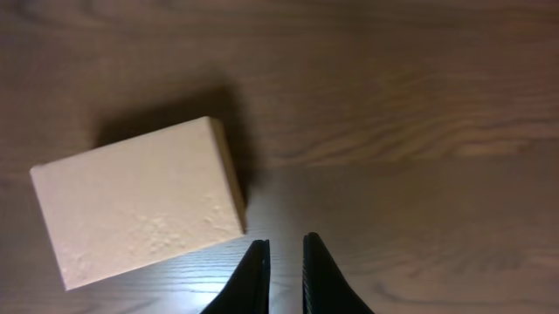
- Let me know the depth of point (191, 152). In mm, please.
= 302
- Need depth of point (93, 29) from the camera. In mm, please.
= 395
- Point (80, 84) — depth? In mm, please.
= 395
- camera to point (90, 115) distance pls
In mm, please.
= 396
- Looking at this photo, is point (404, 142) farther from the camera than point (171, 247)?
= yes
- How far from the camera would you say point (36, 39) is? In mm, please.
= 392
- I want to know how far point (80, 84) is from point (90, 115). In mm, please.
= 46
